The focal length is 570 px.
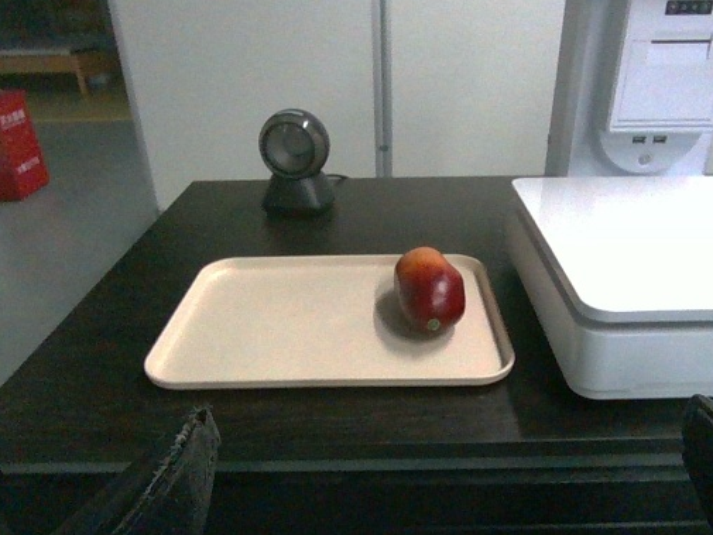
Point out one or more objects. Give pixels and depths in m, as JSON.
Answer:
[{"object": "round scanner", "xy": [295, 161], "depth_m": 0.760}]

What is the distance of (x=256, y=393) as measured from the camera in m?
0.44

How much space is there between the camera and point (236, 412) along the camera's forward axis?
42.4 centimetres

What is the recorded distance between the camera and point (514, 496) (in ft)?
1.27

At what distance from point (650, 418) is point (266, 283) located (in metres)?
0.38

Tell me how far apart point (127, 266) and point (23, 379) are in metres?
0.21

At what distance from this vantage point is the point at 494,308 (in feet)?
1.70

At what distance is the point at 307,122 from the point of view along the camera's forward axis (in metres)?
0.75

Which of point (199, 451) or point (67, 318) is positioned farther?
point (67, 318)

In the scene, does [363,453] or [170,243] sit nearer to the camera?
[363,453]

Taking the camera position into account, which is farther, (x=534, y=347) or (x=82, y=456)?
(x=534, y=347)

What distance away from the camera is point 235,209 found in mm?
804

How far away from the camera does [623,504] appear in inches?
15.16

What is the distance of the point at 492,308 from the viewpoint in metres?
0.52

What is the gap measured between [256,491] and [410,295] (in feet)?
0.64

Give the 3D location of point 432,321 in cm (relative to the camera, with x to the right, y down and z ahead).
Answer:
(6.4, 4.4, 46.4)

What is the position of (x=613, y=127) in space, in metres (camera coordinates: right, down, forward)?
(0.282, -0.154, 0.614)

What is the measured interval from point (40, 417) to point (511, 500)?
352 millimetres
